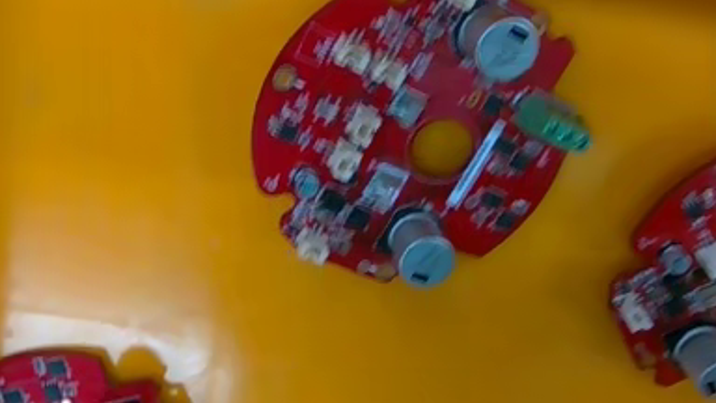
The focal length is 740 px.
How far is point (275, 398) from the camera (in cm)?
24.2
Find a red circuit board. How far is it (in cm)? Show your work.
Location: (396, 69)
Edges: (256, 111), (527, 135)
Apparent size = √((527 − 256)² + (135 − 111)²) = 272 px
Actual size ≈ 7.8 cm
Depth = focal length × actual size / apparent size = 740 × 7.8 / 272 = 21.2 cm
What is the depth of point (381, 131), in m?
0.203
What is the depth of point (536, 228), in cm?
22.2
